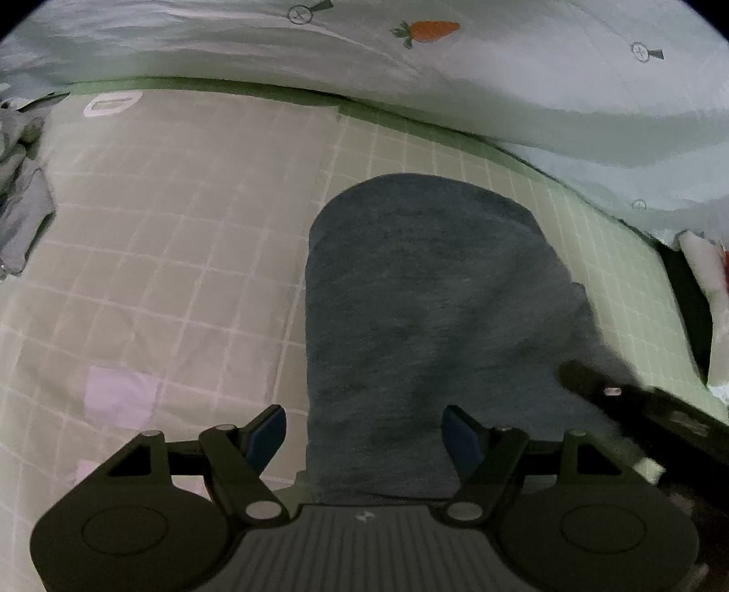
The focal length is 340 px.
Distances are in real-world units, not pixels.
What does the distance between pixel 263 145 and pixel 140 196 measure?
0.133 m

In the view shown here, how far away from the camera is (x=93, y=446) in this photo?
6.26 inches

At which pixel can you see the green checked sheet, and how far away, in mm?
[173, 237], 236 mm

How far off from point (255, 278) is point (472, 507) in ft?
0.717

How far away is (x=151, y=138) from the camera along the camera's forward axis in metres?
0.272

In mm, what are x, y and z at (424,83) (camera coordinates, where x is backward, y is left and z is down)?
(-302, -69, -277)

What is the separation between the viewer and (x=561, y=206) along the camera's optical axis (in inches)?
15.68

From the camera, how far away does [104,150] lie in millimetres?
253

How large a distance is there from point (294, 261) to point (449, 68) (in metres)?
0.279

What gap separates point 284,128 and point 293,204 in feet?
0.396

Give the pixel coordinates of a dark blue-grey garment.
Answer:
(433, 296)

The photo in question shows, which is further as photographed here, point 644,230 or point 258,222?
point 644,230

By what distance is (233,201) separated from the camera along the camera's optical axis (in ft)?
0.860

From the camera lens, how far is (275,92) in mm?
339

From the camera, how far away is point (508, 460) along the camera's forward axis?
7.8cm

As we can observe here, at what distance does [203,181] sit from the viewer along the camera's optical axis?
0.865ft

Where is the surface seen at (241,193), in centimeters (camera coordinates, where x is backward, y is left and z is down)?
(-26.8, 10.6, -12.0)

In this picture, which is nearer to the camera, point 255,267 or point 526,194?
point 255,267
